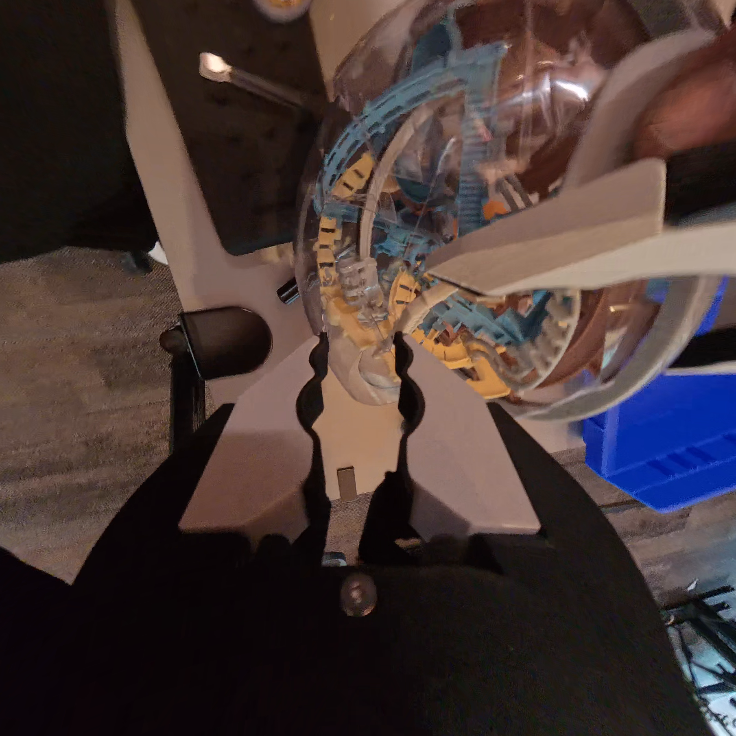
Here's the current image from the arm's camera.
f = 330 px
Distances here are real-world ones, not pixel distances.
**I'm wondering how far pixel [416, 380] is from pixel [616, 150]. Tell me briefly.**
Approximately 75mm.

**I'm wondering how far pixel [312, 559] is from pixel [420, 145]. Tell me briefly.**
Approximately 283mm.

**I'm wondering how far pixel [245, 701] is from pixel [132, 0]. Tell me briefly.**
Approximately 311mm.

